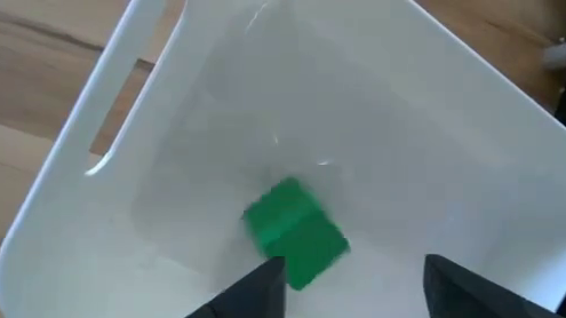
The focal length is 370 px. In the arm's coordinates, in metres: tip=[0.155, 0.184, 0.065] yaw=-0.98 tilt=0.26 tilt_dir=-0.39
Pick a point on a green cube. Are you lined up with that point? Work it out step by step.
Green cube: pixel (295, 232)
Going straight down, the gripper lands at: (321, 222)
Error right in the image ~ -0.011 m
Error up in the image ~ -0.004 m
Image right, in the arm's axes = (cos(yaw), sin(yaw)) = (cos(-0.98), sin(-0.98)) = (0.557, -0.830)
Image up, in the arm's axes = (-sin(yaw), cos(yaw)) = (0.830, 0.557)
Move = error right * image right + error up * image up = -0.011 * (0.557, -0.830) + (-0.004) * (0.830, 0.557) = (-0.009, 0.007) m
Target = tip + move = (0.155, 0.184) + (-0.009, 0.007) = (0.146, 0.191) m
Length of the move = sqrt((-0.009)**2 + 0.007**2) = 0.011 m
Lined up (within 0.02 m)? 0.011 < 0.02, so yes
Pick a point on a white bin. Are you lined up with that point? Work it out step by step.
White bin: pixel (328, 92)
Going straight down, the gripper lands at: (321, 222)
Error right in the image ~ 0.009 m
Error up in the image ~ 0.057 m
Image right, in the arm's axes = (cos(yaw), sin(yaw)) = (cos(-0.98), sin(-0.98)) = (0.557, -0.830)
Image up, in the arm's axes = (-sin(yaw), cos(yaw)) = (0.830, 0.557)
Move = error right * image right + error up * image up = 0.009 * (0.557, -0.830) + 0.057 * (0.830, 0.557) = (0.052, 0.024) m
Target = tip + move = (0.155, 0.184) + (0.052, 0.024) = (0.207, 0.208) m
Length of the move = sqrt(0.052**2 + 0.024**2) = 0.057 m
Lined up (within 0.02 m)? 0.057 >= 0.02, so no
